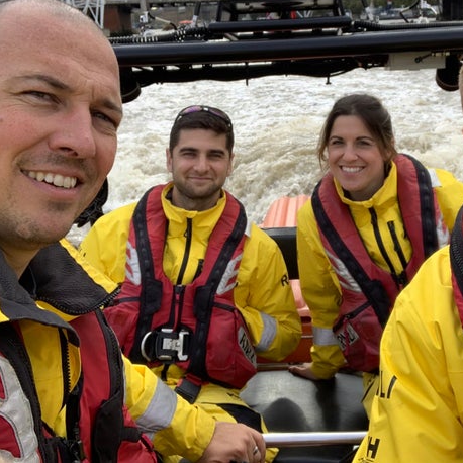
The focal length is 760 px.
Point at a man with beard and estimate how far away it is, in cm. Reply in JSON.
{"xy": [196, 275], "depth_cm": 148.1}
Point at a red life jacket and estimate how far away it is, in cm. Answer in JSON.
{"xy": [360, 266], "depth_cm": 147.5}
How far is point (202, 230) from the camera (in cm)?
152.5
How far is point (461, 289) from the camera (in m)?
0.929
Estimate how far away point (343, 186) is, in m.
1.521
